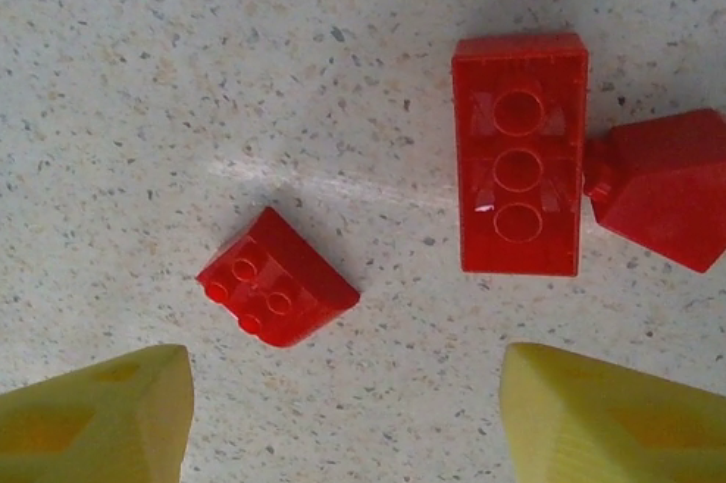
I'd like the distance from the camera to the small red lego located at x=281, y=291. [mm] 189 mm, roughly.
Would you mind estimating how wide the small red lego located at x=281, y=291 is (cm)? My estimate is 4.4 cm.
